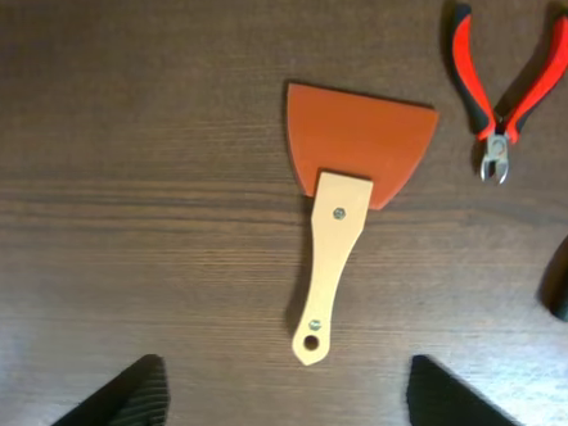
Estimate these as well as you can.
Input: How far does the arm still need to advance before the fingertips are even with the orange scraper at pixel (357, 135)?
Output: 199 mm
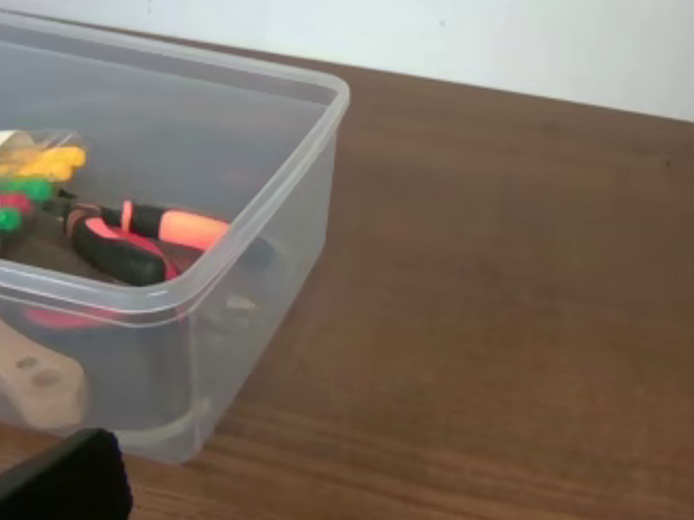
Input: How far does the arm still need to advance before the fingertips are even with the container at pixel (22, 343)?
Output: 123 mm
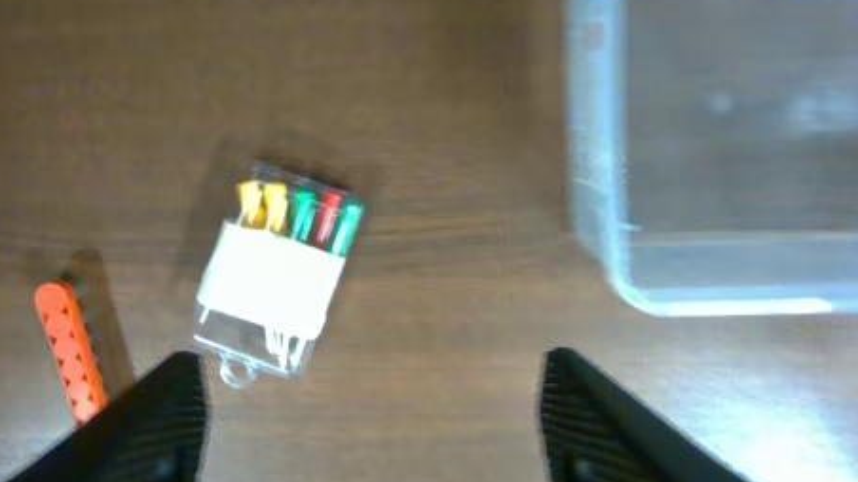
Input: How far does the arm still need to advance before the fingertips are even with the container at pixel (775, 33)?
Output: 278 mm
